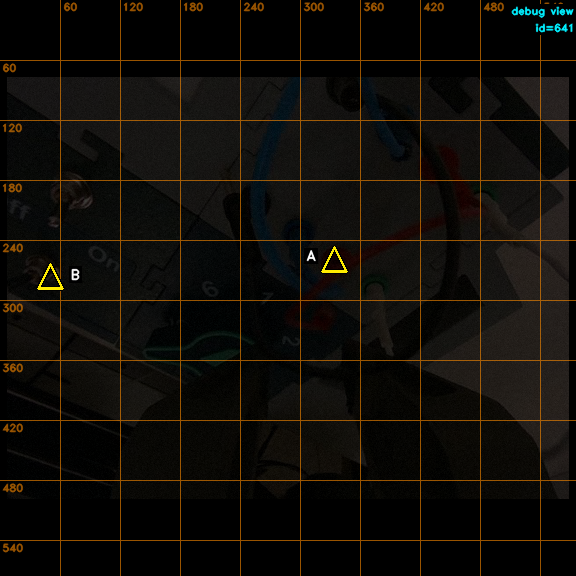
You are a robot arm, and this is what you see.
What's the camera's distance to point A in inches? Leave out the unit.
6.6

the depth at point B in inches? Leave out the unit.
7.2

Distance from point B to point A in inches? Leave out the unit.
5.5

